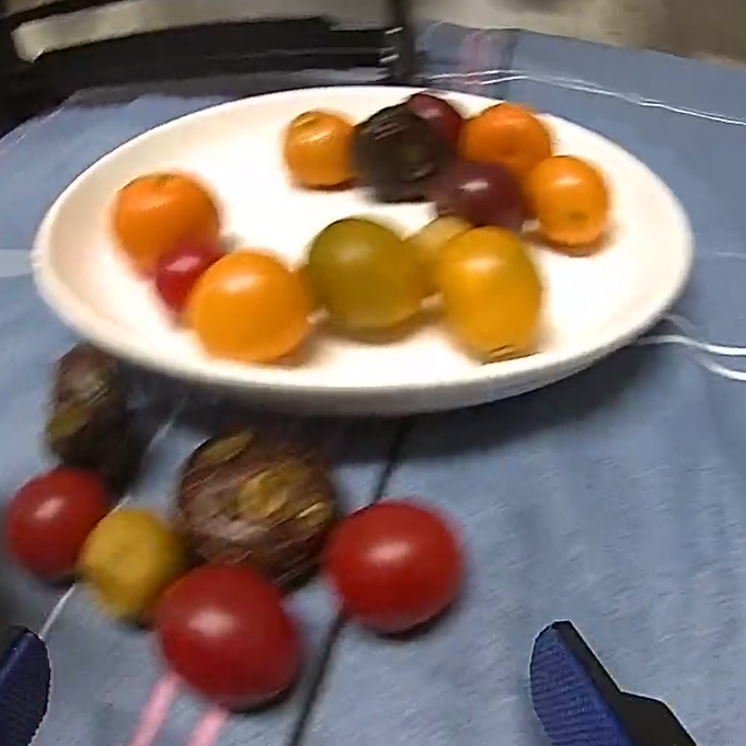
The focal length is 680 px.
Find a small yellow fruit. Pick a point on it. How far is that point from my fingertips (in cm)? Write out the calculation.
Where the fingertips would meet: pixel (297, 634), depth ≈ 12.9 cm
Small yellow fruit: pixel (130, 559), depth ≈ 15.2 cm
Ahead = object depth - fingertip depth = 15.2 - 12.9 = 2.3 cm
Right of the fingertips ≈ -3.8 cm
Down from the fingertips ≈ -1.1 cm
Distance = sqrt(ahead^2 + right^2 + down^2) = sqrt(2.3^2 + (-3.8)^2 + (-1.1)^2) = 4.6 cm
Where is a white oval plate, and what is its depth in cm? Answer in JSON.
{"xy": [651, 252], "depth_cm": 21.9}
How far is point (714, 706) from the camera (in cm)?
12.4
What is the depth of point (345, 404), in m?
0.172
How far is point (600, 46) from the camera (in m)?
0.489
